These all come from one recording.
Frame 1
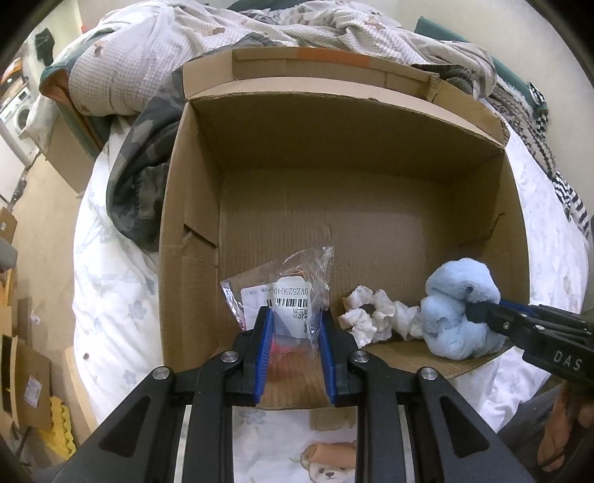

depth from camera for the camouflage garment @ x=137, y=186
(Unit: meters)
0.197 m.

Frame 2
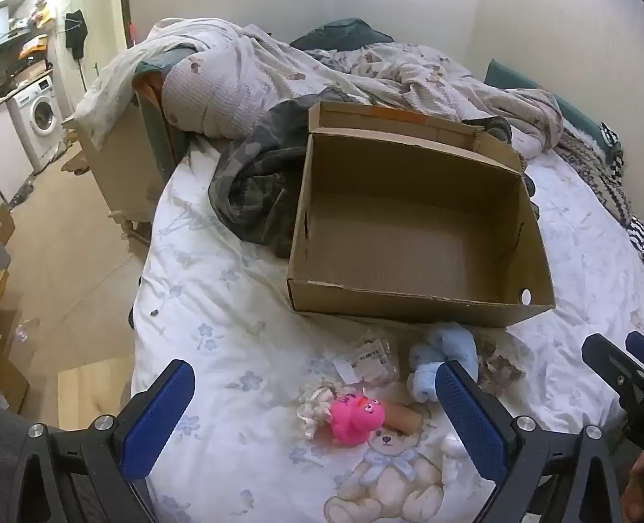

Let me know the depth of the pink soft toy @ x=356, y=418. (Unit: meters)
0.202 m.

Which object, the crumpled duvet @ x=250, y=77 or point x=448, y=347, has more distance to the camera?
The crumpled duvet @ x=250, y=77.

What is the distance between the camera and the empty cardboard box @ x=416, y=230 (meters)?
0.375 m.

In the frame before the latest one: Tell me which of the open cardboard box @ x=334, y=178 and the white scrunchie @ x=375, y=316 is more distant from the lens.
The open cardboard box.

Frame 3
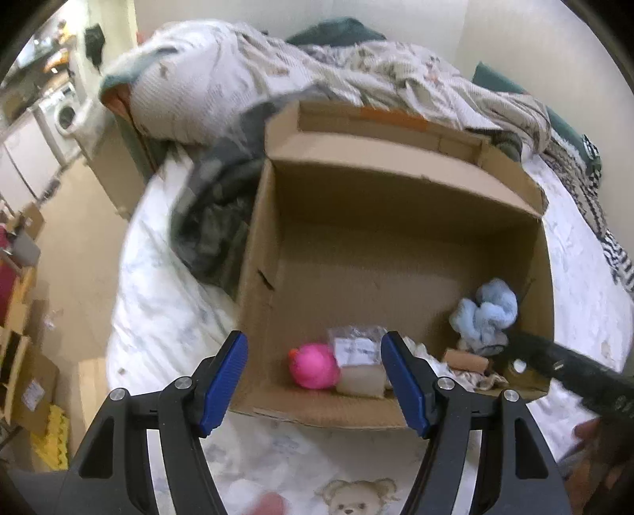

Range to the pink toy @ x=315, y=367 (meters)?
0.195 m.

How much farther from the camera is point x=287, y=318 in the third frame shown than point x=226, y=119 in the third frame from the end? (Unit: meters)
0.102 m.

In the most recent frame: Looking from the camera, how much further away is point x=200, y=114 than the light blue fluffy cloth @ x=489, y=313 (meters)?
0.122 m.

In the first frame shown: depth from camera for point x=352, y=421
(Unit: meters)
0.163 m.

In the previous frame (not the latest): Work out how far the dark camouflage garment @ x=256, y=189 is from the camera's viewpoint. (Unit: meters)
0.371 m.

